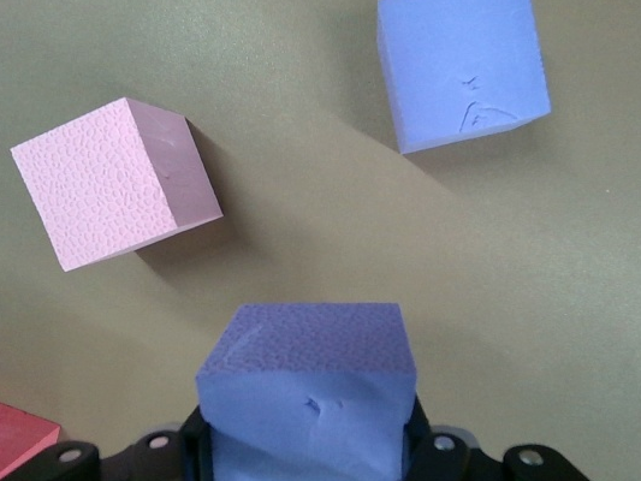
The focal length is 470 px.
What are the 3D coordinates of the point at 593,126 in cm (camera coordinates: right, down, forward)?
(14.4, -6.0, 23.8)

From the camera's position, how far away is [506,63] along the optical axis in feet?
0.604

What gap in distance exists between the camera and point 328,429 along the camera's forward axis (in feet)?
0.418

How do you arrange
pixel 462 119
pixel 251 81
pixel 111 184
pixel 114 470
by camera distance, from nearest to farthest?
pixel 114 470
pixel 462 119
pixel 111 184
pixel 251 81

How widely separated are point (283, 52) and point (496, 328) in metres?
0.193

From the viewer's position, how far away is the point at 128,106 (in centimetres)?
20.4

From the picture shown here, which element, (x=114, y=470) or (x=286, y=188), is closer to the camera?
(x=114, y=470)

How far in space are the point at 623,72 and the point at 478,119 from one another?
0.109 meters

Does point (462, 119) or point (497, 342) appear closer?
point (462, 119)

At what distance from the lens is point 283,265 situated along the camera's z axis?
0.268m

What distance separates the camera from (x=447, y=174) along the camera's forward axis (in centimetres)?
25.0

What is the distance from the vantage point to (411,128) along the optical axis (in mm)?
191

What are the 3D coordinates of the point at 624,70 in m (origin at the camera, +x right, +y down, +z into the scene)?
(0.158, -0.088, 0.232)

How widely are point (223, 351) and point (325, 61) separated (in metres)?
0.174

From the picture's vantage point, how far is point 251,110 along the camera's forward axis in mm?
260

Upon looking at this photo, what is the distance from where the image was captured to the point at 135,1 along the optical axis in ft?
0.856

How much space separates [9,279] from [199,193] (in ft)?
0.468
